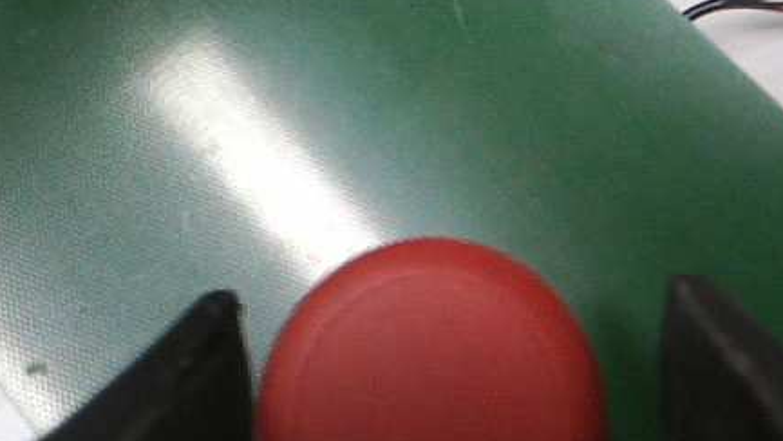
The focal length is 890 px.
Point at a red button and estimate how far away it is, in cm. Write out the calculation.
Position in the image: (431, 400)
Edges: (259, 401), (601, 401)
Apparent size = 601 - 259 = 342 px
True size ≈ 4.2 cm
Distance from the camera = focal length * true size / apparent size = 890 * 4.2 / 342 = 10.9 cm
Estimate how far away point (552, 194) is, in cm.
17.9
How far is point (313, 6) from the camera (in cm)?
19.0
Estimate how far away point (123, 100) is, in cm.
18.4
